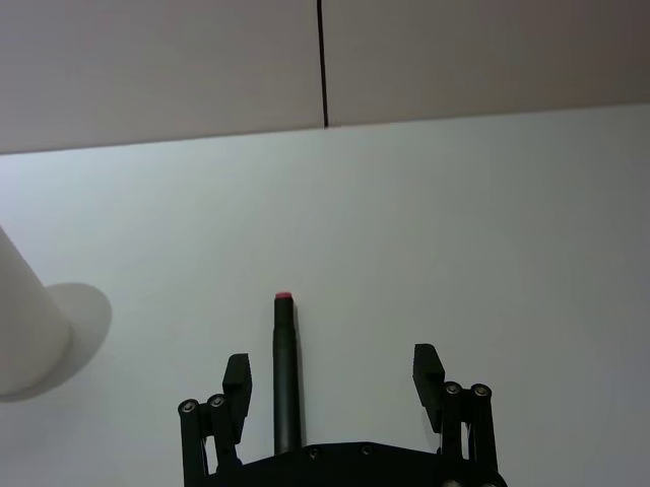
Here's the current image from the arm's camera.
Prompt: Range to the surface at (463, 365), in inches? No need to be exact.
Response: 12

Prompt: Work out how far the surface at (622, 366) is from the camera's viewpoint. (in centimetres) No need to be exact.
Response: 30

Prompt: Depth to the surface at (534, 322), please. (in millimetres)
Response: 328

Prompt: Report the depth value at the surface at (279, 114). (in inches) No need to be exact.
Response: 18

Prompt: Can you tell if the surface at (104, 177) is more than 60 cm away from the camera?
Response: no

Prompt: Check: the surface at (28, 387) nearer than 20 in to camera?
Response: yes

